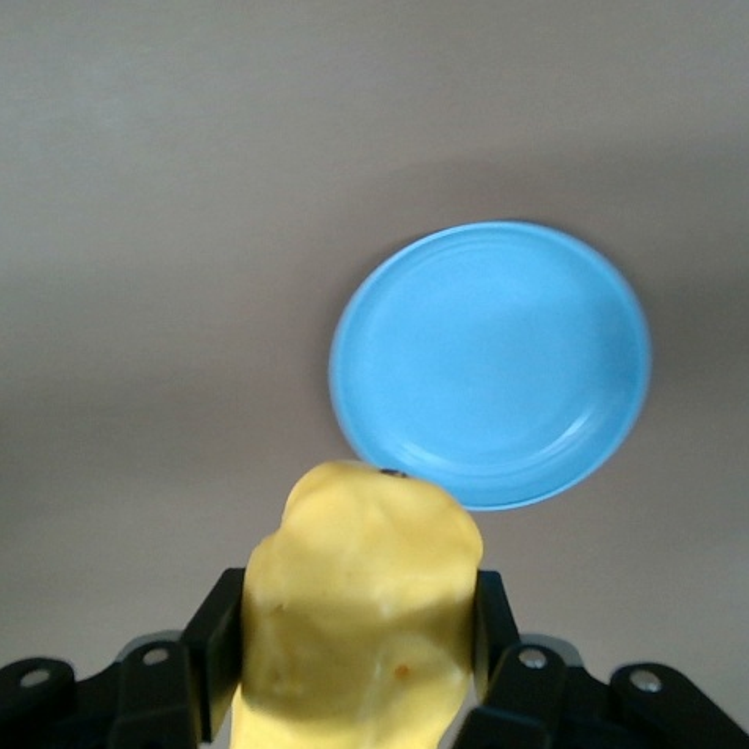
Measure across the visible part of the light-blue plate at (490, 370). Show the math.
Actual size ~ 19.9 cm
Edges: (354, 295), (632, 424)
Size in the image = sqrt((632 - 354)**2 + (424 - 295)**2) = 306 px
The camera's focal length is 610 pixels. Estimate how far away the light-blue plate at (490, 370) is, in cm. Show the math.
Depth = focal length * actual size / size in the image = 610 * 19.9 / 306 = 39.7 cm
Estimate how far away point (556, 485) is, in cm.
42.3
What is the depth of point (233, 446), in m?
0.441
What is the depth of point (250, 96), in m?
0.349
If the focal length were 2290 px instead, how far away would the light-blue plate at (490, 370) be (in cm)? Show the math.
Depth = focal length * actual size / size in the image = 2290 * 19.9 / 306 = 148.9 cm
